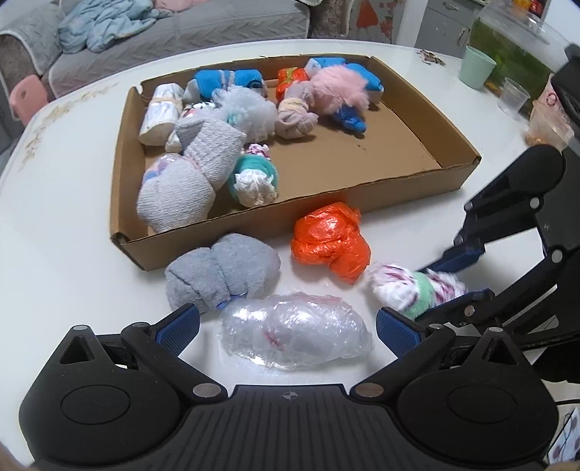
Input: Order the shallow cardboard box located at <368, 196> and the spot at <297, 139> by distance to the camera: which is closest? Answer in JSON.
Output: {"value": "shallow cardboard box located at <368, 196>"}
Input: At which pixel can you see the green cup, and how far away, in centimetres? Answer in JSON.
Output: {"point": [477, 66], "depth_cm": 36.8}
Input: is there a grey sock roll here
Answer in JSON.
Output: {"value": true}
